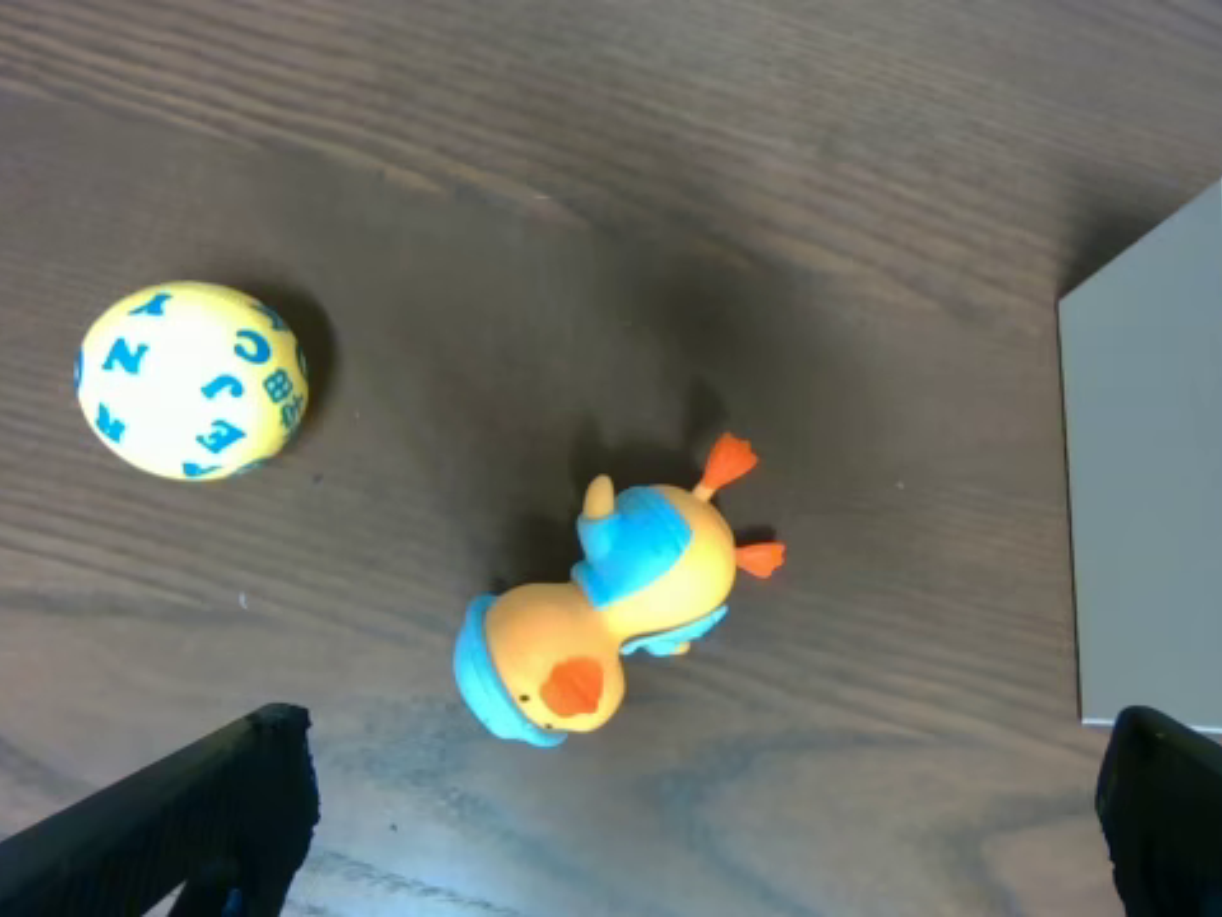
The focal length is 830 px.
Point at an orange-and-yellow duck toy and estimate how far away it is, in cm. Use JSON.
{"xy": [551, 635], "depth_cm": 25.6}
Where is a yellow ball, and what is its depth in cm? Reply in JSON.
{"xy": [189, 368], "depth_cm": 24.7}
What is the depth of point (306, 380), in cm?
29.0
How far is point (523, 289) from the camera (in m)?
0.34
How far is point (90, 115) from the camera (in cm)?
32.4
